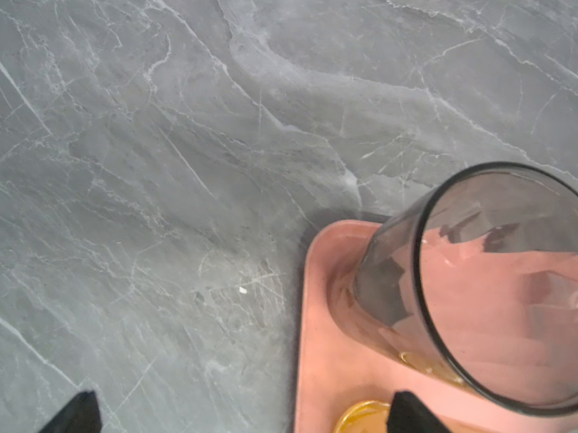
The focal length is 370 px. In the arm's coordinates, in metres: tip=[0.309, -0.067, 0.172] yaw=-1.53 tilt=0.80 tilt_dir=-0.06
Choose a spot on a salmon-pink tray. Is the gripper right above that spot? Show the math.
Salmon-pink tray: pixel (345, 374)
Spot straight below the gripper: (221, 367)
Error right in the picture ~ 0.084 m
Error up in the picture ~ -0.005 m
Picture right, in the arm's axes = (cos(yaw), sin(yaw)) = (cos(-1.53), sin(-1.53)) = (0.041, -0.999)
Picture up, in the arm's axes = (-sin(yaw), cos(yaw)) = (0.999, 0.041)
Move = error right * picture right + error up * picture up = 0.084 * (0.041, -0.999) + (-0.005) * (0.999, 0.041) = (-0.002, -0.084) m
Target = tip + move = (0.309, -0.067) + (-0.002, -0.084) = (0.307, -0.151) m
Length of the move = sqrt((-0.002)**2 + (-0.084)**2) = 0.084 m
Lined up (within 0.02 m)? 0.084 >= 0.02, so no
